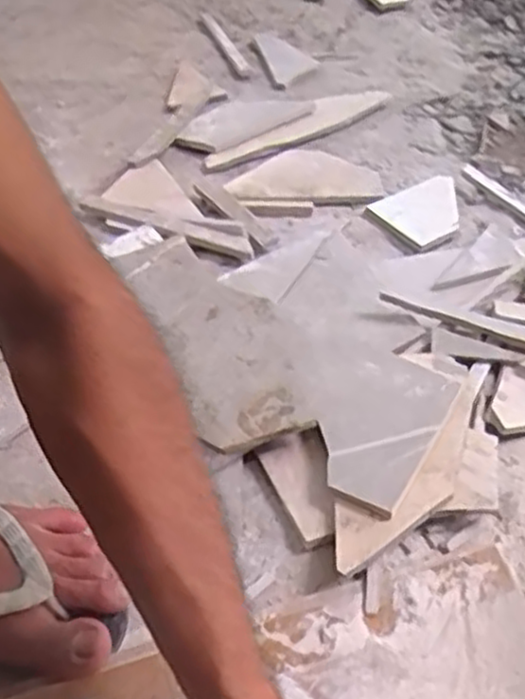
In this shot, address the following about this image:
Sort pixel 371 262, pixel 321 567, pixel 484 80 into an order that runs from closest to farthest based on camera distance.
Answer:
1. pixel 321 567
2. pixel 371 262
3. pixel 484 80

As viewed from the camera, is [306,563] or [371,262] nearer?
[306,563]

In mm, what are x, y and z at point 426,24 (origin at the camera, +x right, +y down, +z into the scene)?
(237, -469, 1101)

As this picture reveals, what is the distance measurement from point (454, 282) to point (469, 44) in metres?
0.527

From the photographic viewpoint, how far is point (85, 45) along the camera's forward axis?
1066 mm

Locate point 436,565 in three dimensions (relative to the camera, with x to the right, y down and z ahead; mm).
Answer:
(119, 148, 509)

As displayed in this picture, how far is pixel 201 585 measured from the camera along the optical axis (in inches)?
13.36

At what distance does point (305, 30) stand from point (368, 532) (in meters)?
0.823

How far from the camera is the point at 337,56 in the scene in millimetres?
1039

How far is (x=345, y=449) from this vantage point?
1.756 feet

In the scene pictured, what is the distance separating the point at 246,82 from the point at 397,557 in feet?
2.291

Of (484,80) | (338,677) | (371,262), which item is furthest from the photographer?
(484,80)

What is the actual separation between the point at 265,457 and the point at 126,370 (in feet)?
0.777

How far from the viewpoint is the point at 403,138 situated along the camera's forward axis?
2.962ft

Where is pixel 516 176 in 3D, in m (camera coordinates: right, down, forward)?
(0.297, -0.202, 0.881)

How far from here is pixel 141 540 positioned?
35.0 cm

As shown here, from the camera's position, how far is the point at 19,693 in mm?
457

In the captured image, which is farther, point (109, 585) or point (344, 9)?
point (344, 9)

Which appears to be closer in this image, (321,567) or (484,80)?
(321,567)

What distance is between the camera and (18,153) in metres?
0.332

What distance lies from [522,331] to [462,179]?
26.8 centimetres

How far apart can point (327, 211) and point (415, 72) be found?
339 mm

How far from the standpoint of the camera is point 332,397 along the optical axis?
22.41 inches
